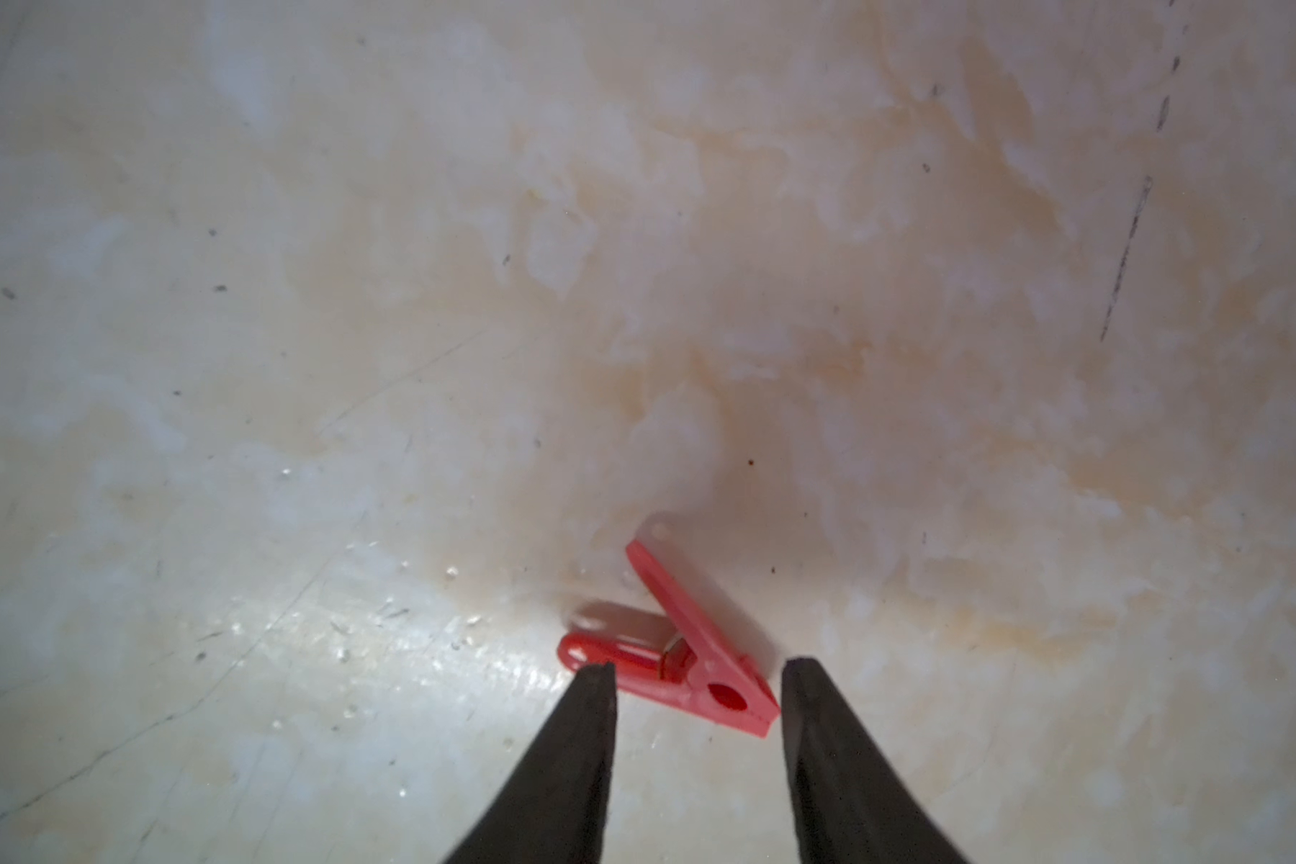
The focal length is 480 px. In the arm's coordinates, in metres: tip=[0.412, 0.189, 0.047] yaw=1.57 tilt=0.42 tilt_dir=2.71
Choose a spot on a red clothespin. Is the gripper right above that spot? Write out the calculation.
Red clothespin: at (700, 676)
Going straight down, the gripper lands at: (694, 642)
Offset right in the picture: about 0.002 m
Offset up in the picture: about -0.010 m
Picture right, in the arm's axes = (cos(yaw), sin(yaw)) = (cos(1.57), sin(1.57)) = (0.001, 1.000)
Picture up, in the arm's axes = (-sin(yaw), cos(yaw)) = (-1.000, 0.001)
Move = offset right * picture right + offset up * picture up = 0.002 * (0.001, 1.000) + (-0.010) * (-1.000, 0.001) = (0.010, 0.002) m
Goal = tip + move = (0.412, 0.189) + (0.010, 0.002) = (0.422, 0.191) m
Length of the move = sqrt(0.010^2 + 0.002^2) = 0.010 m
Lined up (within 0.02 m)? 0.010 < 0.02, so yes
